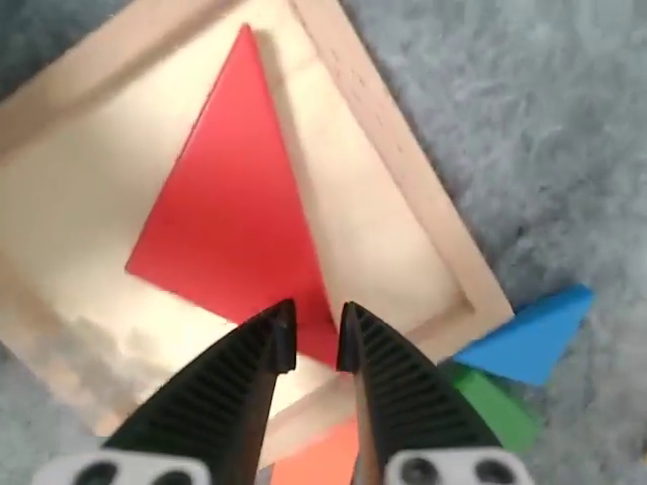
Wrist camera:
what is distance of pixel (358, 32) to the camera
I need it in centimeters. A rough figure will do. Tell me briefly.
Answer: Depth: 12 centimetres.
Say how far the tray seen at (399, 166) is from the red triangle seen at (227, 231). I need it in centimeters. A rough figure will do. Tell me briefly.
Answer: ~5 centimetres
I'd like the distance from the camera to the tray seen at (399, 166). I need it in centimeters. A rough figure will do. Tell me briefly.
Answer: Close to 12 centimetres.
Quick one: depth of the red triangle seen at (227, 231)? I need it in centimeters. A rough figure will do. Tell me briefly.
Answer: The camera is 12 centimetres from the red triangle seen at (227, 231).
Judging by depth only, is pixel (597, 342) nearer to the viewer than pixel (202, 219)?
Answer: No
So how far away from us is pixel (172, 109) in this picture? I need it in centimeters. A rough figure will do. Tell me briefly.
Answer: Looks like 12 centimetres.
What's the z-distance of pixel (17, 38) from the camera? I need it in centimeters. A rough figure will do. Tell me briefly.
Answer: 11 centimetres, roughly.
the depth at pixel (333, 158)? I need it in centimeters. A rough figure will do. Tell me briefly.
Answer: I'd say 12 centimetres.
